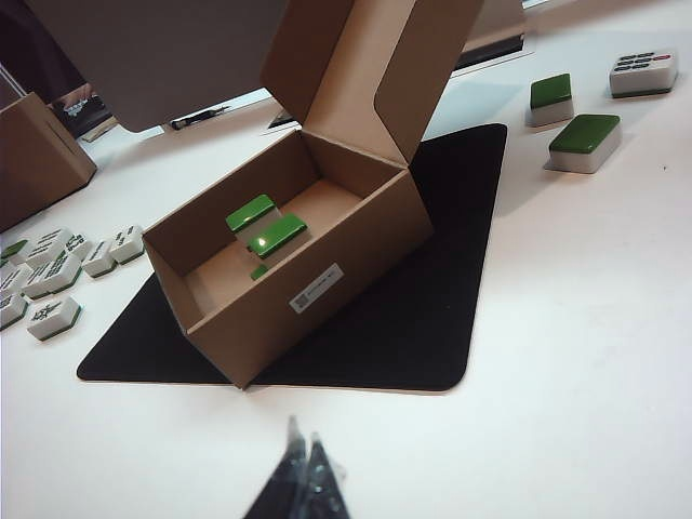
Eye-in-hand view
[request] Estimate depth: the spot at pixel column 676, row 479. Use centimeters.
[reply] 19.8
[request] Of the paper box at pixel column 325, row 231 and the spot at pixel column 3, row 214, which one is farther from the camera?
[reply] spot at pixel column 3, row 214
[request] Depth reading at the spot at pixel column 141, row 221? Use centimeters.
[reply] 68.3
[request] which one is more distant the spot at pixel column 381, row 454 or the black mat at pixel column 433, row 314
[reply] black mat at pixel column 433, row 314
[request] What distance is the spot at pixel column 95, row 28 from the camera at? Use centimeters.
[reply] 85.5
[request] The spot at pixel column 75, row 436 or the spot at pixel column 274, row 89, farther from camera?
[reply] spot at pixel column 274, row 89
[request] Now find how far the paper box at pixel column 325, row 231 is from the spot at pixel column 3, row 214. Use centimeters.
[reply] 89.7
